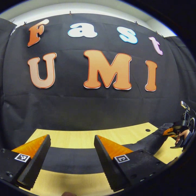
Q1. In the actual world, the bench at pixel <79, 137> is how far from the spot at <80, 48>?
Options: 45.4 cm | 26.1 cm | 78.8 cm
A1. 78.8 cm

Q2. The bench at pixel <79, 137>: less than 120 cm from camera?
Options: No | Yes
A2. Yes

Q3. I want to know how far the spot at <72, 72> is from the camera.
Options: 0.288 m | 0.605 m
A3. 0.605 m

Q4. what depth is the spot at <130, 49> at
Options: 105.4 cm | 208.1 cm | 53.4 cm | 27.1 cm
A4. 53.4 cm

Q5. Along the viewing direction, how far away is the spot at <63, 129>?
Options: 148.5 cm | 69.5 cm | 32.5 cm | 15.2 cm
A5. 69.5 cm

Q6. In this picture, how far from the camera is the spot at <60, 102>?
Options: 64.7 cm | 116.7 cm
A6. 64.7 cm

